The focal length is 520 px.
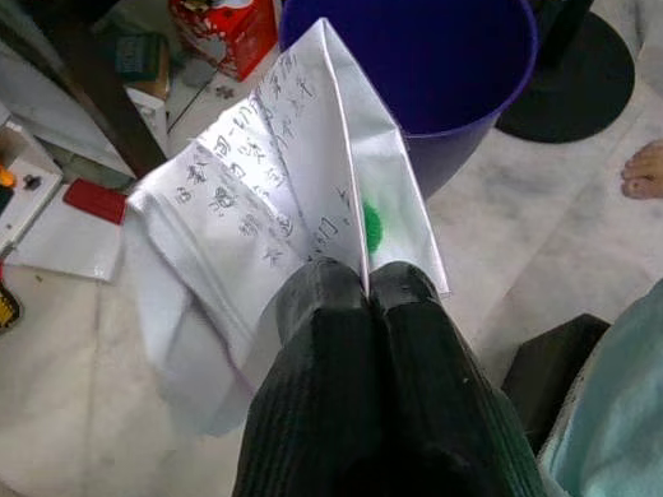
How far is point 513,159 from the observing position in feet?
2.881

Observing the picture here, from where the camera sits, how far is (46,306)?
0.753m

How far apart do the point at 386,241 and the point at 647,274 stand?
2.793ft

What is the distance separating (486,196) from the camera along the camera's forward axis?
853 millimetres

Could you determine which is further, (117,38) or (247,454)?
(117,38)

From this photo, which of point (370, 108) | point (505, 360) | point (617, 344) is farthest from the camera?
point (505, 360)

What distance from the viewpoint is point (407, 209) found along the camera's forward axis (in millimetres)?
131

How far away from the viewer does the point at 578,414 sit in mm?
373

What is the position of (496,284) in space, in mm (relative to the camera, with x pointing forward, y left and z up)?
(803, -254, -57)

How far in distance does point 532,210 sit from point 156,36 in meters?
0.690

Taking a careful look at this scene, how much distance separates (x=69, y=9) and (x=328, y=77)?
0.455m

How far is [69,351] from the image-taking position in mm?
731

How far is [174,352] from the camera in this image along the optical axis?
12.9 centimetres

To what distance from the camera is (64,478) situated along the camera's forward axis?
2.206 feet

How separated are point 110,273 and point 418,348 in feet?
2.571

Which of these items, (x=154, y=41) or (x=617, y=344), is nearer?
(x=617, y=344)

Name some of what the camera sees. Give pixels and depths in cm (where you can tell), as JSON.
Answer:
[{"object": "red box", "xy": [223, 13], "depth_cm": 83.0}, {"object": "purple bin", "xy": [421, 50]}, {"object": "folded white paper", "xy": [282, 204], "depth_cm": 12.7}]

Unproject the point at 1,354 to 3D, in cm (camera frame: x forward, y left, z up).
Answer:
(72.6, 47.5, -15.4)
